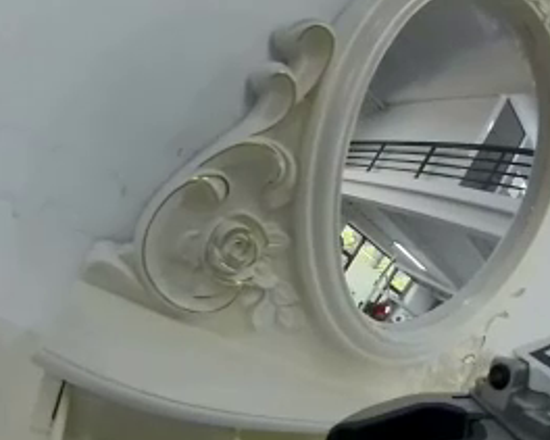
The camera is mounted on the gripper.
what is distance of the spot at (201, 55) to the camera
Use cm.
That's 32.0 centimeters.
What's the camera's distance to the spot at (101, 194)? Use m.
About 0.303 meters from the camera.
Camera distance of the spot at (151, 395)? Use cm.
Looks like 17.6 centimeters.
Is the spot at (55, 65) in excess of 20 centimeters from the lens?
yes
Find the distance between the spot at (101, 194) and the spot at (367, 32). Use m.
That's roughly 0.312 meters.
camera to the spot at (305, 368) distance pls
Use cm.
Around 38.0 centimeters.
